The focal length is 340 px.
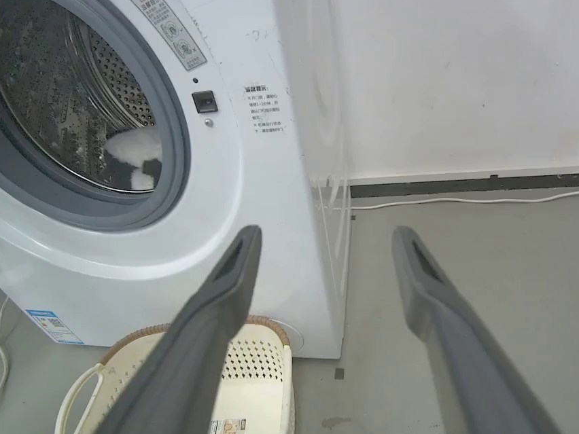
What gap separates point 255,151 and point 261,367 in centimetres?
39.4

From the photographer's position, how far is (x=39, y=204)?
0.503 meters

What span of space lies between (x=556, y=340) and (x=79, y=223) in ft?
2.659

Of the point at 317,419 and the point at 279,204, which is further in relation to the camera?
the point at 317,419

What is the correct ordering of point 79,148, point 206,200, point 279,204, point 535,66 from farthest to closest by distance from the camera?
point 535,66, point 79,148, point 206,200, point 279,204

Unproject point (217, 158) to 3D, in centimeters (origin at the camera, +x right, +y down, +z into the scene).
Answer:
(-8.3, -6.8, 39.2)

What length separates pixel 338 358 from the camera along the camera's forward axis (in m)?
0.569

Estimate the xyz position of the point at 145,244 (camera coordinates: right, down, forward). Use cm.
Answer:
(-21.4, 4.1, 50.9)

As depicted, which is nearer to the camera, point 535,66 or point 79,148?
point 79,148

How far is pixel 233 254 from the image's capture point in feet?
0.327

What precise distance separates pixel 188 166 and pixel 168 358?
0.370 m

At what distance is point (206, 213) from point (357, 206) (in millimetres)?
590

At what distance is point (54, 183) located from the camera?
538 mm

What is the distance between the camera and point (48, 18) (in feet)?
1.835

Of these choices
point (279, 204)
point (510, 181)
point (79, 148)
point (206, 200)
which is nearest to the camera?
point (279, 204)

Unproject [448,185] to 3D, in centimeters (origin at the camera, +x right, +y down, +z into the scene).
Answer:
(44.0, -9.0, 88.6)

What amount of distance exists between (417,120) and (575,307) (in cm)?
52.9

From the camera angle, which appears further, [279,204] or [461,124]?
[461,124]

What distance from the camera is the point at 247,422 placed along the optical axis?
1.776 ft

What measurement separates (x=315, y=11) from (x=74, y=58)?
1.482 ft

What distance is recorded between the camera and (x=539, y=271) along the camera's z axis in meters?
0.657

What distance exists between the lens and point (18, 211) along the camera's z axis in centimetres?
52.2

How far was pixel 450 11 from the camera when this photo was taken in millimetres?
668
